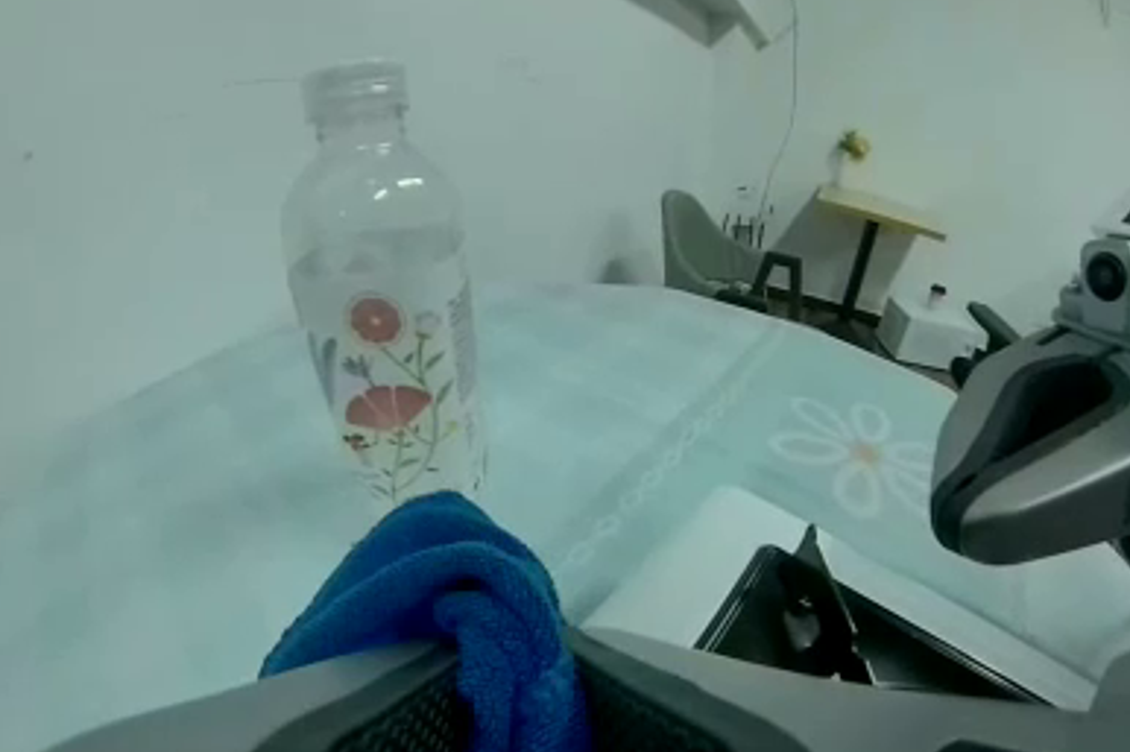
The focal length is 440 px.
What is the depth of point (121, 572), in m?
0.230
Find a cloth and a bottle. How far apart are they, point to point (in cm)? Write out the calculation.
Cloth: at (434, 574), depth ~ 10.1 cm
Bottle: at (370, 220), depth ~ 14.7 cm
Offset across the image ~ 11.3 cm
Depth offset = 14.7 - 10.1 = 4.6 cm
Total distance = sqrt(offset across the image**2 + depth offset**2) = sqrt(11.3**2 + 4.6**2) = 12.2 cm
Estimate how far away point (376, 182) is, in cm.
14.6
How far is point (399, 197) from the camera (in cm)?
15.0
